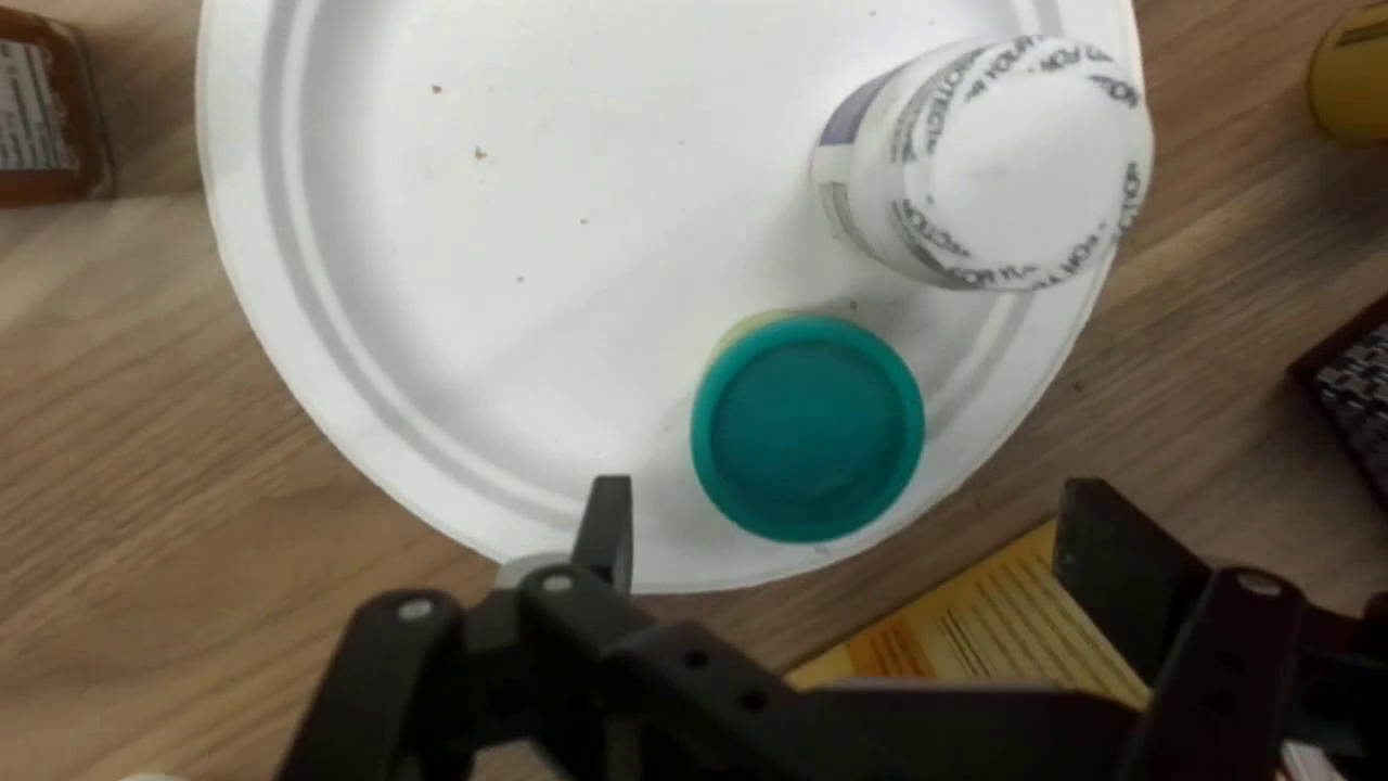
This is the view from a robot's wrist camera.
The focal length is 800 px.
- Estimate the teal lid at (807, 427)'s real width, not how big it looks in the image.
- approx. 5.0cm
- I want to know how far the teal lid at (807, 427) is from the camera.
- approx. 17.2cm
